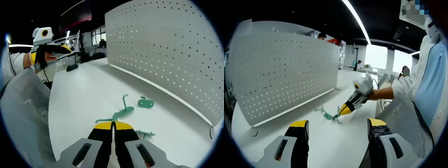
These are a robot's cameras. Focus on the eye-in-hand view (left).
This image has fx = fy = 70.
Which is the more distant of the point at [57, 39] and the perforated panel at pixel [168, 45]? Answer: The point at [57, 39].
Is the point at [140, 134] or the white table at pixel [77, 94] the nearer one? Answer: The point at [140, 134].
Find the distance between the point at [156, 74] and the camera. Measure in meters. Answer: ~0.236 m.
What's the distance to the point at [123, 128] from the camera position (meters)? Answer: ~0.082 m.
